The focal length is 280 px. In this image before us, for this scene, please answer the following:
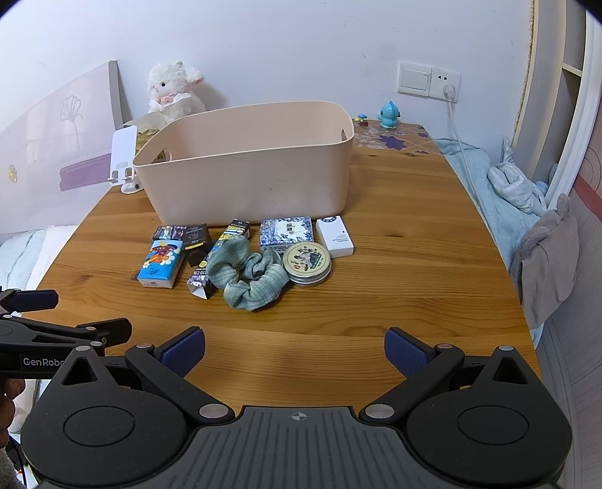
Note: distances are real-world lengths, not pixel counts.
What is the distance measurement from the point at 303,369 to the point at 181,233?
0.761 ft

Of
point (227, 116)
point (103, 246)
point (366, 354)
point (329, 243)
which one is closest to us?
point (366, 354)

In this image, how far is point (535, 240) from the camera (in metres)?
0.355

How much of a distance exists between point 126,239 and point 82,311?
0.139 metres

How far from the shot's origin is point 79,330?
13.0 cm

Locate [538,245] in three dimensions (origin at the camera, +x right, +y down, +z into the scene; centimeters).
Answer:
(42.2, -3.5, 35.8)

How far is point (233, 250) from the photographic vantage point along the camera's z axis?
0.292 meters

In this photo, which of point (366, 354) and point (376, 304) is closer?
point (366, 354)

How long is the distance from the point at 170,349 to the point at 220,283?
7.43 inches

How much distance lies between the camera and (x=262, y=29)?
0.500 meters

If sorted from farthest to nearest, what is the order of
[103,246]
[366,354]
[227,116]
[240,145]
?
[240,145] → [227,116] → [103,246] → [366,354]

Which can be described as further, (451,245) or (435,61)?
(435,61)

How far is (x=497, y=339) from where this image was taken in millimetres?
239

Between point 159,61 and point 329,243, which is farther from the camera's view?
point 159,61

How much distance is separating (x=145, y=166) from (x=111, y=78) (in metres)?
0.597

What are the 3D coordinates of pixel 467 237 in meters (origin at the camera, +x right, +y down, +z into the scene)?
(0.239, -0.039, 0.345)

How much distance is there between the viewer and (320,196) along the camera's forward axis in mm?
336

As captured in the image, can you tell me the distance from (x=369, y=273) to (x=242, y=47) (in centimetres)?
63.5

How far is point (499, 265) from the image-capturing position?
308 millimetres

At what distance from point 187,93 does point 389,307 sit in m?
0.656

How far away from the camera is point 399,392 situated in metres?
0.065

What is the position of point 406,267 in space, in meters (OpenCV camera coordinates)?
(0.128, 0.002, 0.316)

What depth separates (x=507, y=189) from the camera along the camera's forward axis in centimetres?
49.7
